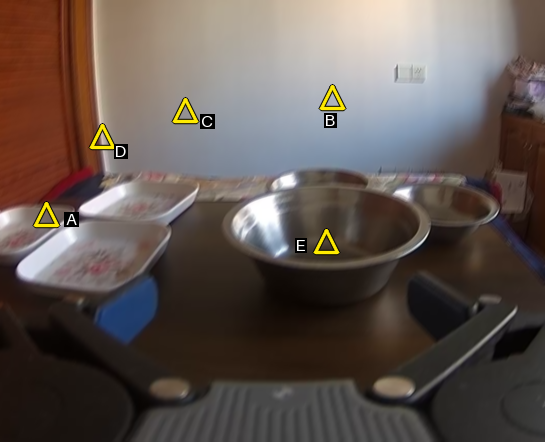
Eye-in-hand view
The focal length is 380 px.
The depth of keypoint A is 48.5 cm.
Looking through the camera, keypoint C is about 217.6 cm away.
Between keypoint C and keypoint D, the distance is 63.4 cm.
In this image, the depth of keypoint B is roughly 202.8 cm.
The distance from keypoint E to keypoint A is 39.6 cm.
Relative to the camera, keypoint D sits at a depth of 231.7 cm.
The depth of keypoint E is 37.6 cm.
